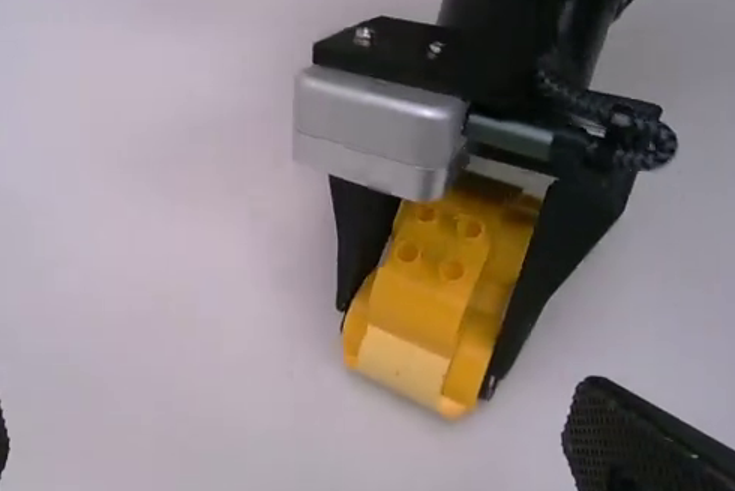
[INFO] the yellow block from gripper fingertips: 5 in
